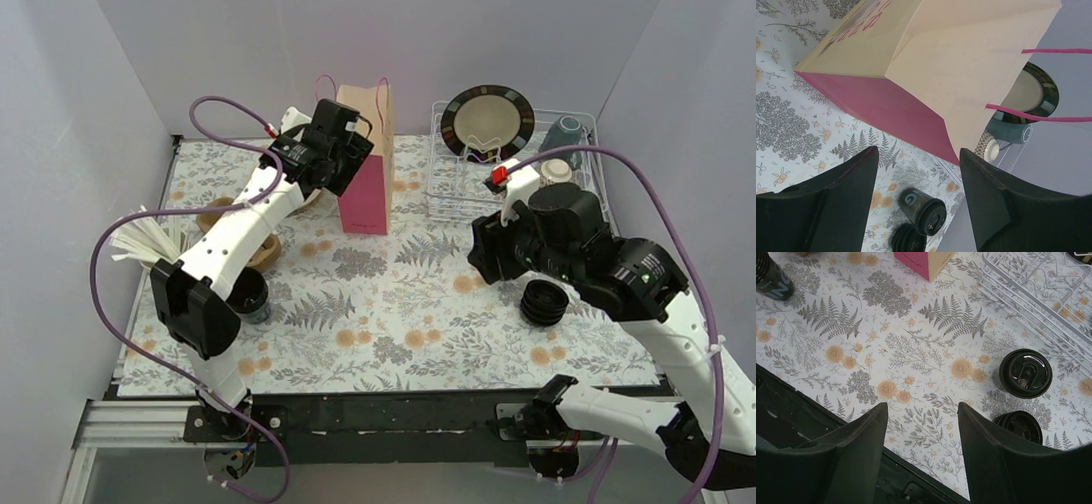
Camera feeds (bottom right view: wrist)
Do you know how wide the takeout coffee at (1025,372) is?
0.084 m
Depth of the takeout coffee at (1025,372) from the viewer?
0.351 m
